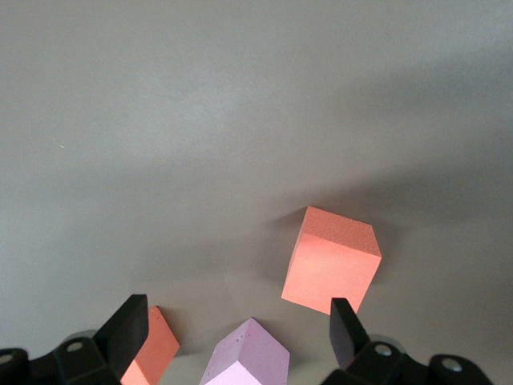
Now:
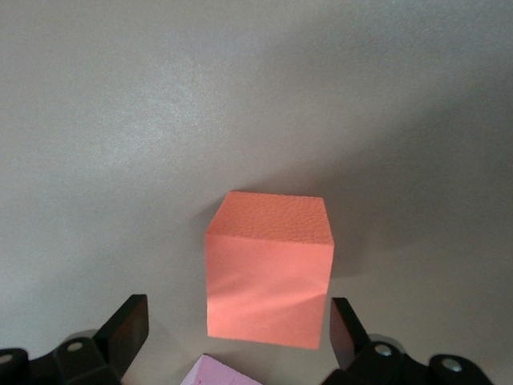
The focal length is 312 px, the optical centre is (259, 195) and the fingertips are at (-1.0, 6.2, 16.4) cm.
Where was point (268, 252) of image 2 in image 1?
[339, 252]
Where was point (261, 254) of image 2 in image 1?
[334, 253]
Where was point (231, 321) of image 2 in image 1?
[300, 291]
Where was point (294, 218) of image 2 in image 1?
[355, 235]
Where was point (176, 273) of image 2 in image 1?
[251, 254]
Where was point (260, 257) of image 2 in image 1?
[333, 255]
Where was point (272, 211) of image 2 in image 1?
[340, 227]
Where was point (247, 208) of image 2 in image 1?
[323, 221]
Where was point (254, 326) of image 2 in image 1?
[314, 298]
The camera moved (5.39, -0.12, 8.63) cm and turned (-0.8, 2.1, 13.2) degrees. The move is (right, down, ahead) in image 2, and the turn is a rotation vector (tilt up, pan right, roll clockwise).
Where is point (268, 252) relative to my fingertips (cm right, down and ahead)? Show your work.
In image 1: (339, 252)
Lens distortion: small
With the camera's turn undone = (339, 252) rotated by (0.8, -2.1, -13.2) degrees = (337, 229)
Shift in x = 337 − 268 = 69 px
Pixels from centre = 337 − 259 = 78 px
Depth = (focal length × move right − pixels from centre × move ahead) ÷ shift = (312 × 5.39 − 78 × 8.63) ÷ 69 = (1681.68 − 673.14) ÷ 69 = 1008.54 ÷ 69 = 14.6 cm
Right of the camera = (x − centre x) × depth ÷ focal length = (268 − 259) × 14.6 ÷ 312 = 0.4 cm
Down from the camera = (y − centre y) × depth ÷ focal length = (252 − 195) × 14.6 ÷ 312 = 2.7 cm
Offset = (right, down, depth) − fingertips = (0.4, 2.7, 14.6) − (-1.0, 6.2, 16.4) = (1.4, -3.5, -1.8) cm
Is that point where the fingertips would close? no
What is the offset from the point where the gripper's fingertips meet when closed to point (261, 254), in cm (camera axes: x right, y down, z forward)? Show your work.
In image 1: (334, 253)
Lens distortion: small
With the camera's turn undone = (334, 253) rotated by (0.8, -2.1, -13.2) degrees = (333, 231)
Shift in x = 333 − 261 = 72 px
Pixels from centre = 333 − 259 = 74 px
Depth = (focal length × move right − pixels from centre × move ahead) ÷ shift = (312 × 5.39 − 74 × 8.63) ÷ 72 = (1681.68 − 638.62) ÷ 72 = 1043.06 ÷ 72 = 14.5 cm
Right of the camera = (x − centre x) × depth ÷ focal length = (261 − 259) × 14.5 ÷ 312 = 0.1 cm
Down from the camera = (y − centre y) × depth ÷ focal length = (254 − 195) × 14.5 ÷ 312 = 2.7 cm
Offset = (right, down, depth) − fingertips = (0.1, 2.7, 14.5) − (-1.0, 6.2, 16.4) = (1.1, -3.5, -1.9) cm
Is that point where the fingertips would close? no
